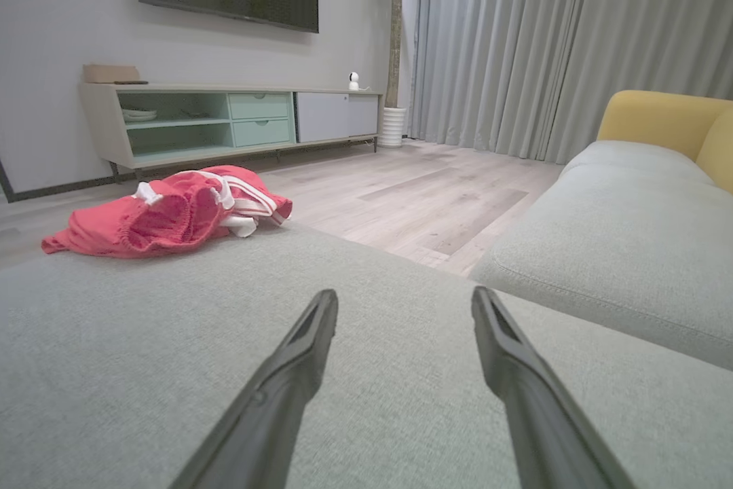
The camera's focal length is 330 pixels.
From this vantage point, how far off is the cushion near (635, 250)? The cushion near (635, 250) sits 52.3 centimeters from the camera.
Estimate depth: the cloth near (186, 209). The distance from the camera to the cloth near (186, 209) is 40.5 centimeters.
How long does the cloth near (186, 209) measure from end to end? Along its longest axis, the cloth near (186, 209) measures 29.5 centimeters.
